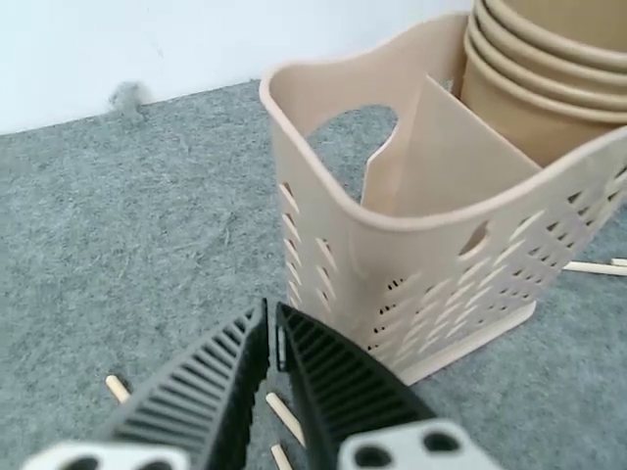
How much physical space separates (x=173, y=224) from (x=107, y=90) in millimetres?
154

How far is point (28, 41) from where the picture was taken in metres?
0.319

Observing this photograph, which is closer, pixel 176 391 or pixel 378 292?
pixel 176 391

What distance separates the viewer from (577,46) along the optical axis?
118mm

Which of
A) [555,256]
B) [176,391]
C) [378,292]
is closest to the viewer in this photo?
[176,391]

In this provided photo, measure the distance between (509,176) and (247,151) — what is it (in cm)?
22.5

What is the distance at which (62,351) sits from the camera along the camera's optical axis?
0.245 m

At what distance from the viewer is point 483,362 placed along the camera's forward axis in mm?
234

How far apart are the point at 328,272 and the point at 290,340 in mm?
37

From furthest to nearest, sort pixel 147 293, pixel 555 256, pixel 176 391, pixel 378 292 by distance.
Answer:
pixel 147 293, pixel 555 256, pixel 378 292, pixel 176 391

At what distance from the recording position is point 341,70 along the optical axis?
0.147 m

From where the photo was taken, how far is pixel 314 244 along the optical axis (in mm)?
141

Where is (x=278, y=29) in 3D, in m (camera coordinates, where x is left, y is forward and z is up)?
(0.029, 0.391, 0.182)

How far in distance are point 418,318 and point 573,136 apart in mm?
76

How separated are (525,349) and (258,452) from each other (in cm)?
14.9

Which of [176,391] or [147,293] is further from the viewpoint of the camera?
[147,293]

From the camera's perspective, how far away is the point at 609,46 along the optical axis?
0.116m

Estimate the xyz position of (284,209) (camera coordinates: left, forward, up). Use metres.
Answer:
(0.010, 0.155, 0.010)

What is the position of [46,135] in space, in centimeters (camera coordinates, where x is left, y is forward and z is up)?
(21.1, 35.3, 8.0)

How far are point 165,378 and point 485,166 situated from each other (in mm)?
126

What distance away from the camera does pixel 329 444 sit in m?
0.078

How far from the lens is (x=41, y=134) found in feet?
1.162

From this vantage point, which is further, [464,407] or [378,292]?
[464,407]
